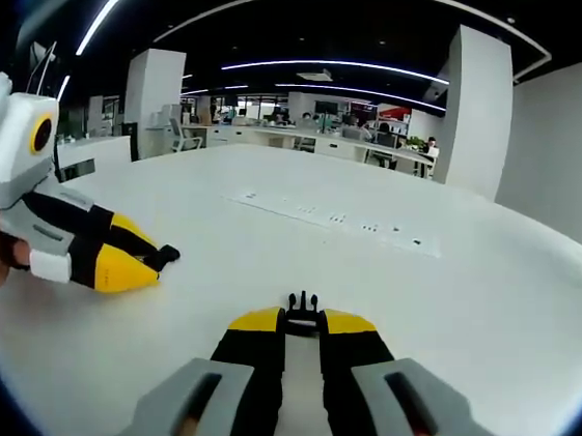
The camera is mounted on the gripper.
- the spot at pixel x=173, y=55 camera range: 325.6 centimetres.
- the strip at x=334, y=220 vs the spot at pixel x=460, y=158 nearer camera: The strip at x=334, y=220.
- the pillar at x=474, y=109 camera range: 170.7 centimetres.
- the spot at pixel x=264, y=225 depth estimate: 24.7 centimetres.
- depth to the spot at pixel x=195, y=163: 51.1 centimetres.
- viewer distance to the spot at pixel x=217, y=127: 266.7 centimetres.
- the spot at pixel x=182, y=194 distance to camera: 31.4 centimetres.
